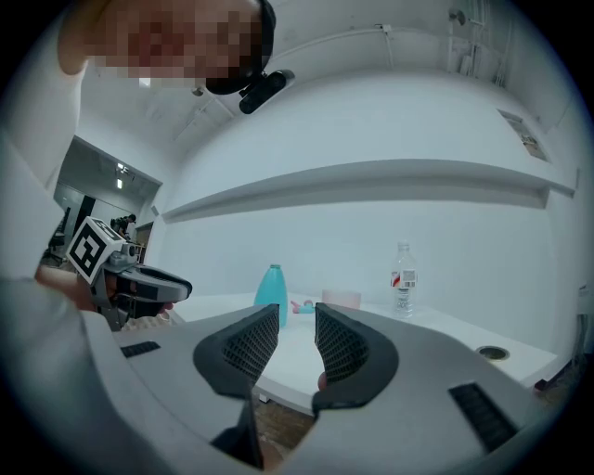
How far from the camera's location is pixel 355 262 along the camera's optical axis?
700mm

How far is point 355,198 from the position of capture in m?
0.793

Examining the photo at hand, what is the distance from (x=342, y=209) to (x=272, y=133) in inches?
39.19

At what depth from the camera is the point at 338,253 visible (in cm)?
75.3

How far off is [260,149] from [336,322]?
4.516ft

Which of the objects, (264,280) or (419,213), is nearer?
(264,280)

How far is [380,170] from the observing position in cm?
68.5

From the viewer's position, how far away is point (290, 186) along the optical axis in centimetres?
100.5

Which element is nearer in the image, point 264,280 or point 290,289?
point 264,280

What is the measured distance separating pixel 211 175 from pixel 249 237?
103.4cm

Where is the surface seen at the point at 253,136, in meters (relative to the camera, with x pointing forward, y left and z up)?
(1.267, 0.439, 1.044)

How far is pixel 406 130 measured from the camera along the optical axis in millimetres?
580

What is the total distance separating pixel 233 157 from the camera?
1321 millimetres

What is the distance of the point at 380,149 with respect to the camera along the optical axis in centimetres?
63.4

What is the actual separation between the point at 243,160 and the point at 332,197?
0.921 meters

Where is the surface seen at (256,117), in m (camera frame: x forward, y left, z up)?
(1.422, 0.490, 1.491)

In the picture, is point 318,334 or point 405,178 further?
point 405,178
